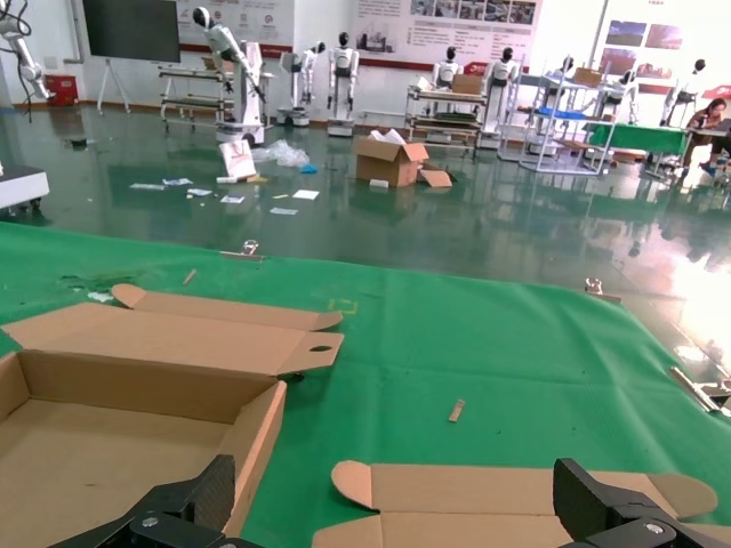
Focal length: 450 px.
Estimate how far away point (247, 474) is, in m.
0.292
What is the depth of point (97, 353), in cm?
40.2
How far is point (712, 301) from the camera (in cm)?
265.2
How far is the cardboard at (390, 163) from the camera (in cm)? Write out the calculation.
Real span ≈ 57.5 cm
Edge pixels: (357, 160), (417, 166)
Span in pixels = √((417 − 357)² + (166 − 160)²) = 60 px
Depth = focal length × real span ÷ span in pixels = 450 × 57.5 ÷ 60 = 431.2 cm
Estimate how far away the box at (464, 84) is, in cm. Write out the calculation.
Real span ≈ 34.6 cm
Edge pixels: (452, 84), (481, 84)
Span in pixels = 481 − 452 = 29 px
Depth = focal length × real span ÷ span in pixels = 450 × 34.6 ÷ 29 = 536.9 cm
